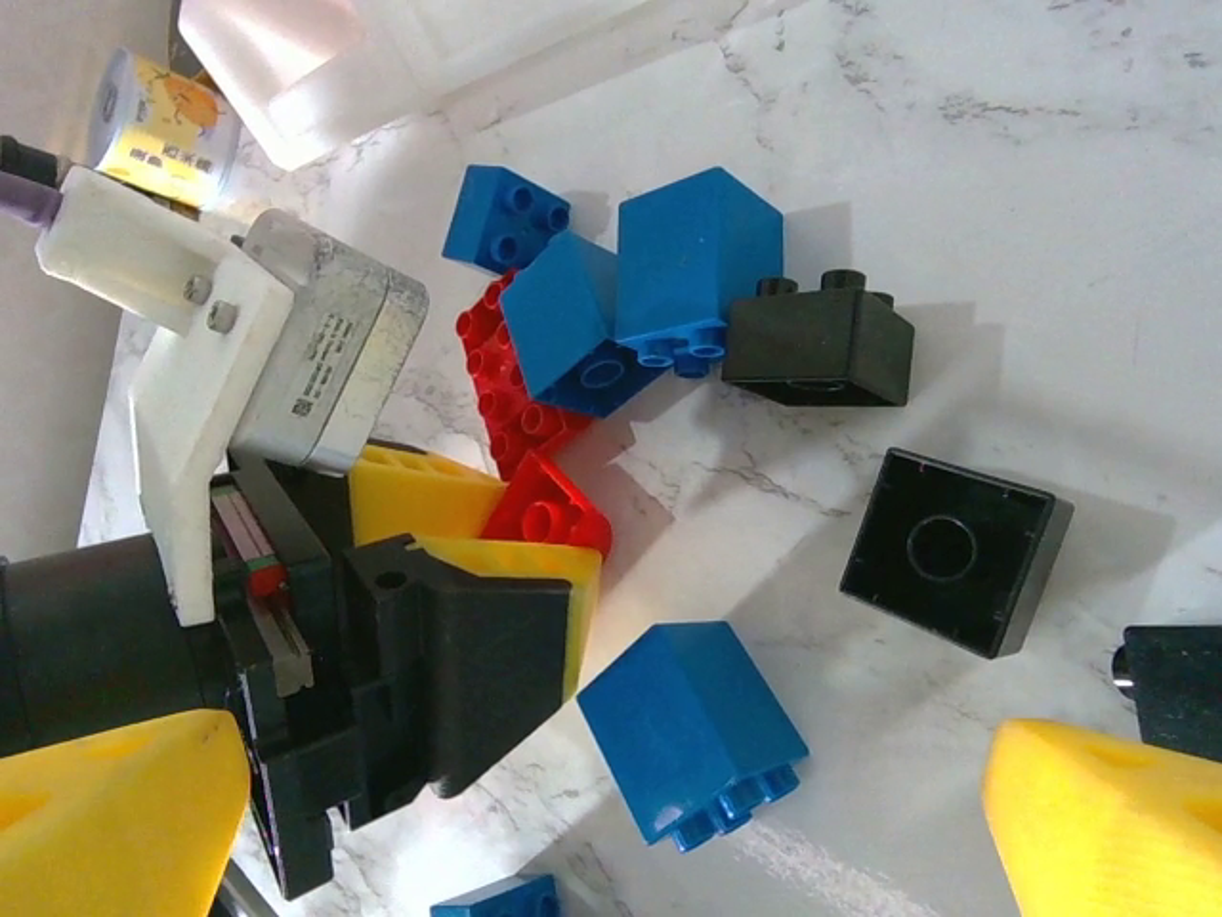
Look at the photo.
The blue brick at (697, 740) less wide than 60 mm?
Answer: Yes
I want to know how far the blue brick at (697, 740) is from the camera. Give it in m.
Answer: Approximately 0.162 m
